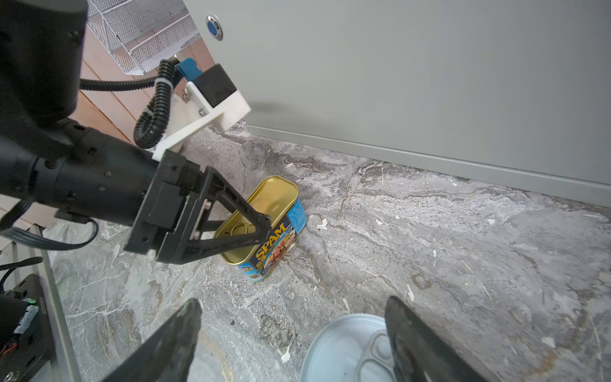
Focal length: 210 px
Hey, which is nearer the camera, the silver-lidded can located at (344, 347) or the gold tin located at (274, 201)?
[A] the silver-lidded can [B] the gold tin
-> A
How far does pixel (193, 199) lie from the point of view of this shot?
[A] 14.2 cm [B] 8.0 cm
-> A
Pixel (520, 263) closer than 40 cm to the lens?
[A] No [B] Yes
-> B
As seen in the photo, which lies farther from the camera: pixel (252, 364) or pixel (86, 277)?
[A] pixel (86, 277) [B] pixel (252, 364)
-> A
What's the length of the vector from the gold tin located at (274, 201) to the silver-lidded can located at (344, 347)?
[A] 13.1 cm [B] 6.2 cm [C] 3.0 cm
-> A
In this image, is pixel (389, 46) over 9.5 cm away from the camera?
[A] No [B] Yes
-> B
